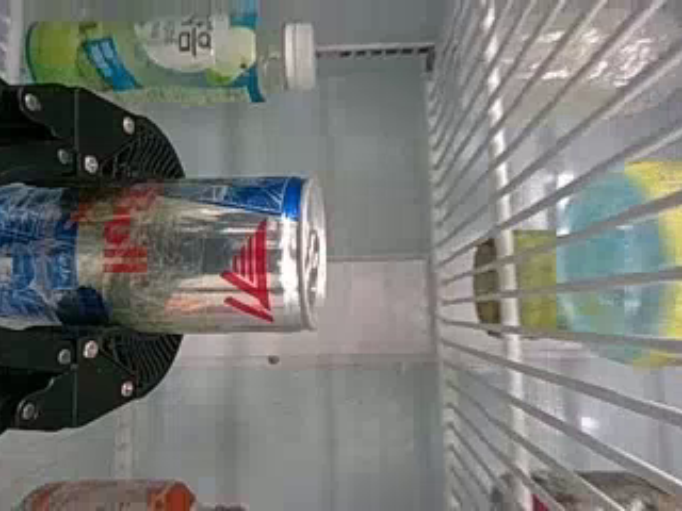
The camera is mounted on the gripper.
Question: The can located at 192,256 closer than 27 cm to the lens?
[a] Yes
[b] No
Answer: [a]

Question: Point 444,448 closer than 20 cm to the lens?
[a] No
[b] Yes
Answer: [a]

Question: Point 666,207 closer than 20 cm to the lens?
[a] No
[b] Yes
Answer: [b]

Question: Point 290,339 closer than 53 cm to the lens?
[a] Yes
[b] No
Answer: [a]

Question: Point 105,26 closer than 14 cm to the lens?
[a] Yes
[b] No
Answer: [b]

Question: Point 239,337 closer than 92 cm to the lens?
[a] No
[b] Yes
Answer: [b]

